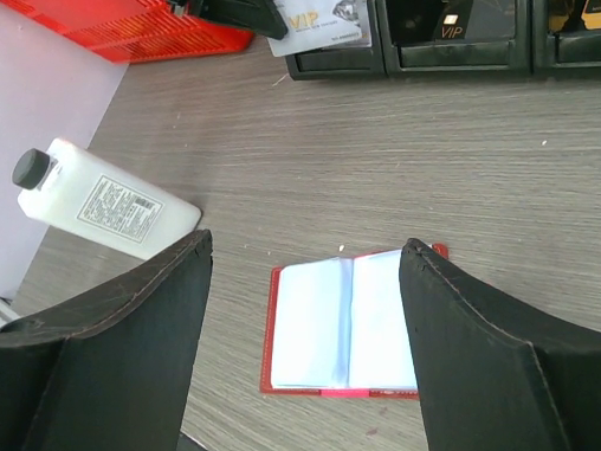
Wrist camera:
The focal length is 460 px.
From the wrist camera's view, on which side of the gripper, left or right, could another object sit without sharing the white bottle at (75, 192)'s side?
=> right
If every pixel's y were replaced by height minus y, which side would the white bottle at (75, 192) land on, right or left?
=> left
